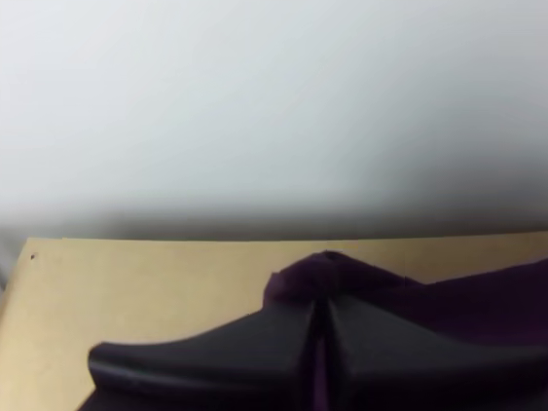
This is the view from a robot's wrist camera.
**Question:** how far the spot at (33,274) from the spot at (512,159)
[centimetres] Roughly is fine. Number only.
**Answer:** 61

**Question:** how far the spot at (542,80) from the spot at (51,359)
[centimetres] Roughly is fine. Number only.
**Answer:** 61

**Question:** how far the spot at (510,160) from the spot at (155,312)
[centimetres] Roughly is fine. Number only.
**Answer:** 48

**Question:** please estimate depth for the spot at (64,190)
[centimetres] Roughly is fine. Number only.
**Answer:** 42

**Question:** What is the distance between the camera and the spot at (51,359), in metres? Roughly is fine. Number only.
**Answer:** 0.21

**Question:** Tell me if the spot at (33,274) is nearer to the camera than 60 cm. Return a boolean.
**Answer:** True

